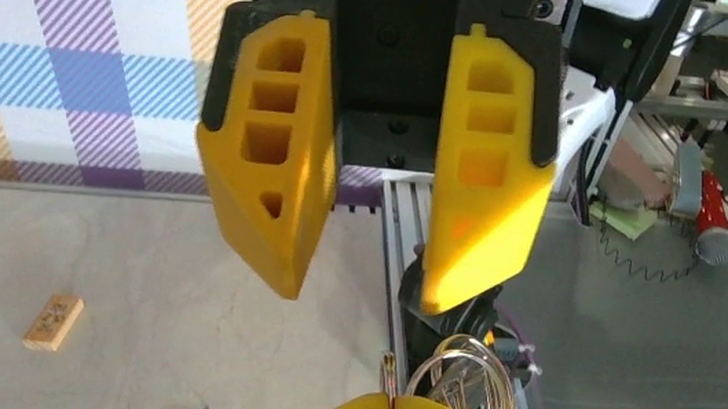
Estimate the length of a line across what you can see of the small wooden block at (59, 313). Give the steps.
Real size ≈ 6.4 cm
Opposite edges: (36, 349), (72, 294)
Apparent size = √((72 − 36)² + (349 − 294)²) = 66 px
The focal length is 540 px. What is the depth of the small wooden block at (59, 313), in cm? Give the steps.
Depth = focal length × real size / apparent size = 540 × 6.4 / 66 = 52.4 cm
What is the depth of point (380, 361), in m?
0.57
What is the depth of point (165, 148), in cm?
77.1
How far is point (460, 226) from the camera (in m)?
0.11
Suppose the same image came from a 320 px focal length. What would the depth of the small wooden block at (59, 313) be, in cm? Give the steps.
Depth = focal length × real size / apparent size = 320 × 6.4 / 66 = 31.0 cm
